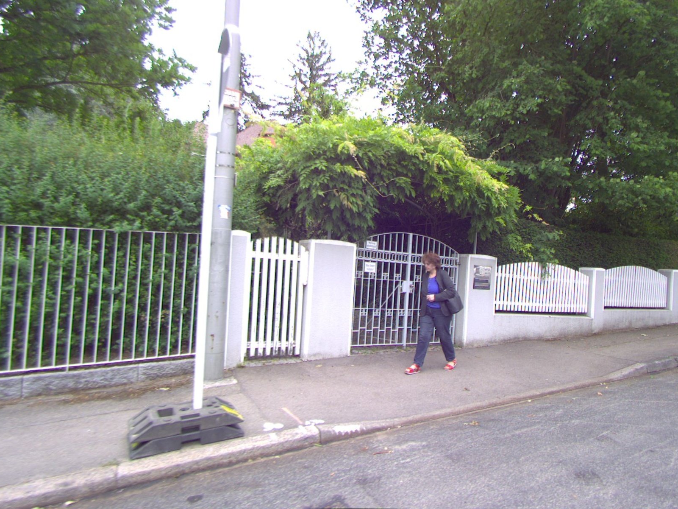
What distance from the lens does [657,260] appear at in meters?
10.9

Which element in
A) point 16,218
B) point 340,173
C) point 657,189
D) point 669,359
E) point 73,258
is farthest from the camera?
point 657,189

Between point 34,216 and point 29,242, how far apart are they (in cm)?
26

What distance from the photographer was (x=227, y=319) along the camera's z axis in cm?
515

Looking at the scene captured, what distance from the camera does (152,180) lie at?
5.01 m

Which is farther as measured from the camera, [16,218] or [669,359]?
[669,359]

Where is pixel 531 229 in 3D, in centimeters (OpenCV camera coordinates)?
(397, -49, 842)

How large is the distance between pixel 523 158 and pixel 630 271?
4.03 metres

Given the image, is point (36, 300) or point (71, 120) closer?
point (36, 300)

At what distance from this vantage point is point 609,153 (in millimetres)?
7853

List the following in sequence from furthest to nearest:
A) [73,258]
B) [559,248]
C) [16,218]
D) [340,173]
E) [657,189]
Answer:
[559,248] > [657,189] > [340,173] > [73,258] > [16,218]

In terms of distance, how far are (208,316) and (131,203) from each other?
1.54 meters

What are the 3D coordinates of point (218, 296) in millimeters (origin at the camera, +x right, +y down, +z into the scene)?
(-1348, 450, 4746)

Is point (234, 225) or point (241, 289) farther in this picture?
point (234, 225)

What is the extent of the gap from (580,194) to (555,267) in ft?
6.33

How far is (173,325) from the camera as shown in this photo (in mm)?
5355

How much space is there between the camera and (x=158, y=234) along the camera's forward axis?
16.3 feet

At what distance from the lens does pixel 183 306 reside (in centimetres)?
539

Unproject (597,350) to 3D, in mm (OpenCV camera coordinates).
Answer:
(4392, 1555, 6863)

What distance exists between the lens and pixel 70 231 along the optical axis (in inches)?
184

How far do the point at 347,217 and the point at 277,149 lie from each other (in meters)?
1.35

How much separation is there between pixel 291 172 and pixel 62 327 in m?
3.39

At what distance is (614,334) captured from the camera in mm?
8286
